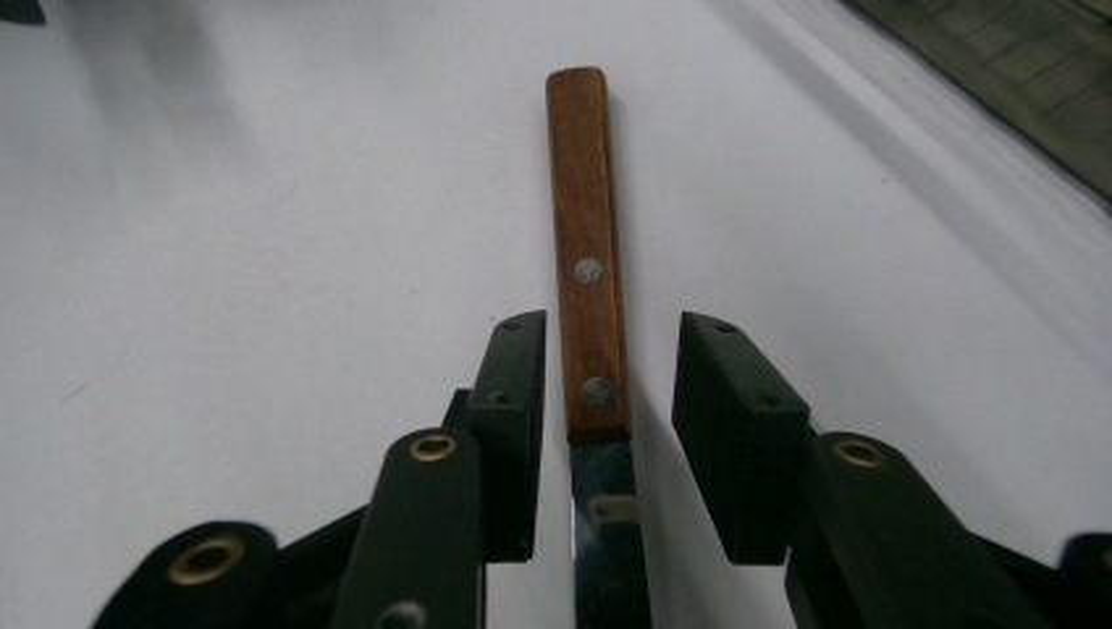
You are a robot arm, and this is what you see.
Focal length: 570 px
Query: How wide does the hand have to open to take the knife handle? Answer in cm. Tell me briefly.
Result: roughly 1.4 cm
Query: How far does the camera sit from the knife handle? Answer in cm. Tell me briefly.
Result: 12.8 cm.
